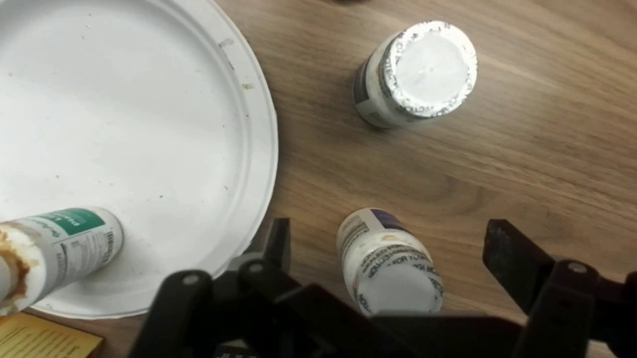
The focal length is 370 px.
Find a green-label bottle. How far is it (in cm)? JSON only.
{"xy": [75, 243], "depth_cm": 19.1}
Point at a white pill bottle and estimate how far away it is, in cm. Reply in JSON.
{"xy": [371, 243], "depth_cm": 18.1}
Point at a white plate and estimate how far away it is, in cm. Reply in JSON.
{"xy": [150, 124], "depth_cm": 23.1}
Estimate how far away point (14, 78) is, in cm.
22.4
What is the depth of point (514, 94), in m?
0.239
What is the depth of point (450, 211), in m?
0.249
